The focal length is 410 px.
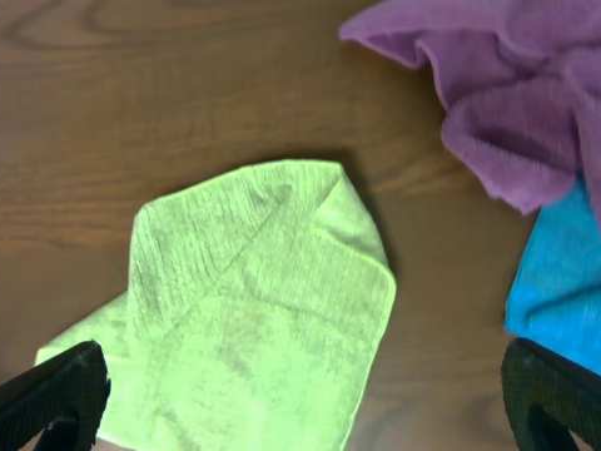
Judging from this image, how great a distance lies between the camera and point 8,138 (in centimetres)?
41.9

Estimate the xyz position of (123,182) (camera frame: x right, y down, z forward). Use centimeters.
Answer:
(-17.5, -4.3, 40.0)

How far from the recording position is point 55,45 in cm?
42.9

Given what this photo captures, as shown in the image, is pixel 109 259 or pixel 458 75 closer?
pixel 458 75

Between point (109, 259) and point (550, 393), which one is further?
point (109, 259)

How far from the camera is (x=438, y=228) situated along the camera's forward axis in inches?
14.31

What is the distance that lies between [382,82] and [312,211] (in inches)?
5.64

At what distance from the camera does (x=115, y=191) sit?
399 millimetres

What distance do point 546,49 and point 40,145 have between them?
49.1 centimetres

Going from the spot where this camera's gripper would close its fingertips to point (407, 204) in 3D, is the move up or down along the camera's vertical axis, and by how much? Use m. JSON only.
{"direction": "up", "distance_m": 0.053}

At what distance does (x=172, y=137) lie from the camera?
0.401 metres

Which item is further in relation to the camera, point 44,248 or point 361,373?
point 44,248

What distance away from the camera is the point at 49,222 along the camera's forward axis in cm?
40.2

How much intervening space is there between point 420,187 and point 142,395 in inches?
12.44

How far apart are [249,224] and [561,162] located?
26.6 cm

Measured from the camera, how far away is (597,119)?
0.979 feet

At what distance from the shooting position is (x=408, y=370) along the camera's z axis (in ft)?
1.147

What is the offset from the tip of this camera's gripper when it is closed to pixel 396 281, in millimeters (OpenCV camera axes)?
(86, 15, 266)

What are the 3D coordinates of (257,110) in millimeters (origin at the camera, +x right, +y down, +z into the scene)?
(-42, -112, 396)

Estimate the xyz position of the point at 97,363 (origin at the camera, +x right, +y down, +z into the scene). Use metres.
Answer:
(-0.046, 0.032, 0.092)

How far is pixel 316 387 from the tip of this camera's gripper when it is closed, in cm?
27.9

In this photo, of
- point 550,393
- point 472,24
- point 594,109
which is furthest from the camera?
point 472,24

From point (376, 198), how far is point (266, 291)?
5.17 inches

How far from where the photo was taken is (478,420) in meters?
0.338

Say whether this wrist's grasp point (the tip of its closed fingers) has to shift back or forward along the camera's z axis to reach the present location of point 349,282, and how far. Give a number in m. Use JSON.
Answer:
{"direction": "forward", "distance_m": 0.264}

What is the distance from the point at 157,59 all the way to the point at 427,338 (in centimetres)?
37.8

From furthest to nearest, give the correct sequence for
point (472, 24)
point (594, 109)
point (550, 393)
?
1. point (472, 24)
2. point (594, 109)
3. point (550, 393)
